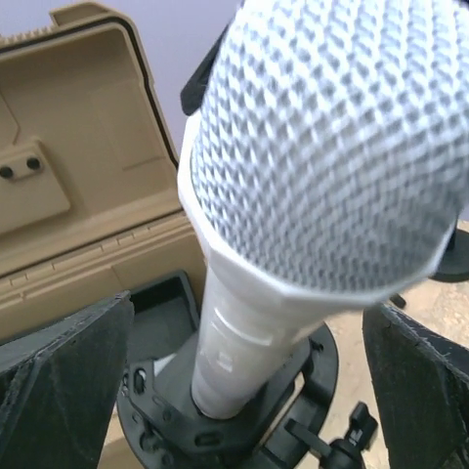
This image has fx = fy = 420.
I need the approach-axis distance from the fingertips to the toolbox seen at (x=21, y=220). 25.0cm.
Please report the left/right offset of the toolbox from the gripper. Left 27.4cm.
Looking at the gripper, is the white microphone off to its left or its right? Right.
